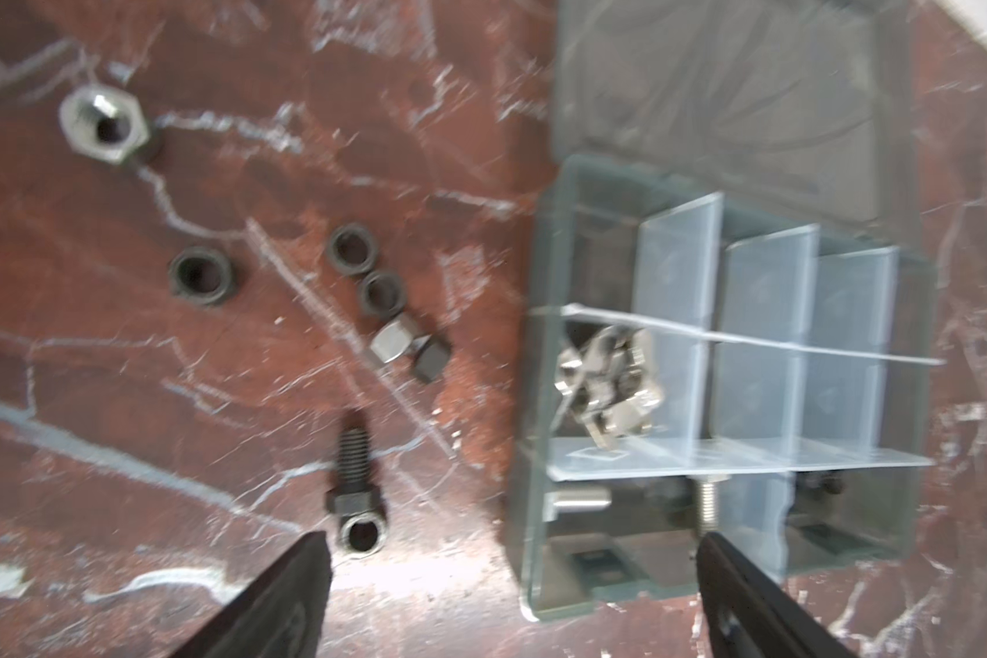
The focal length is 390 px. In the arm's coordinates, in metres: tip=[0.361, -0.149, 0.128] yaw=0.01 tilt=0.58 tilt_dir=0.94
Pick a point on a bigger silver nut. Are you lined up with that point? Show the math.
Bigger silver nut: at (102, 125)
Going straight down, the gripper lands at: (429, 437)
Error right in the picture: about -0.125 m
Error up in the picture: about 0.126 m
Picture right, in the arm's axes = (cos(yaw), sin(yaw)) = (cos(0.01), sin(0.01)) = (1.000, 0.010)
Picture up, in the arm's axes = (-sin(yaw), cos(yaw)) = (-0.010, 1.000)
Move = error right * picture right + error up * picture up = -0.125 * (1.000, 0.010) + 0.126 * (-0.010, 1.000) = (-0.126, 0.125) m
New position = tip + move = (0.361, -0.149) + (-0.126, 0.125) = (0.235, -0.024) m
Length of the move = sqrt((-0.126)^2 + 0.125^2) = 0.177 m
Lined up (within 0.02 m)? 0.177 >= 0.02, so no
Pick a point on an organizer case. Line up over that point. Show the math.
Organizer case: at (526, 529)
Going straight down, the gripper lands at: (429, 437)
Error right in the picture: about 0.035 m
Error up in the picture: about -0.031 m
Picture right, in the arm's axes = (cos(yaw), sin(yaw)) = (cos(0.01), sin(0.01)) = (1.000, 0.010)
Picture up, in the arm's axes = (-sin(yaw), cos(yaw)) = (-0.010, 1.000)
Move = error right * picture right + error up * picture up = 0.035 * (1.000, 0.010) + (-0.031) * (-0.010, 1.000) = (0.035, -0.031) m
New position = tip + move = (0.361, -0.149) + (0.035, -0.031) = (0.396, -0.180) m
Length of the move = sqrt(0.035^2 + (-0.031)^2) = 0.047 m
Already lined up (within 0.02 m)? 0.047 >= 0.02, so no
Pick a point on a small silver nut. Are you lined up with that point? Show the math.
Small silver nut: at (392, 345)
Going straight down, the gripper lands at: (429, 437)
Error right in the picture: about -0.021 m
Error up in the picture: about 0.046 m
Picture right, in the arm's axes = (cos(yaw), sin(yaw)) = (cos(0.01), sin(0.01)) = (1.000, 0.010)
Picture up, in the arm's axes = (-sin(yaw), cos(yaw)) = (-0.010, 1.000)
Move = error right * picture right + error up * picture up = -0.021 * (1.000, 0.010) + 0.046 * (-0.010, 1.000) = (-0.021, 0.046) m
New position = tip + move = (0.361, -0.149) + (-0.021, 0.046) = (0.340, -0.103) m
Length of the move = sqrt((-0.021)^2 + 0.046^2) = 0.051 m
Lined up (within 0.02 m)? 0.051 >= 0.02, so no
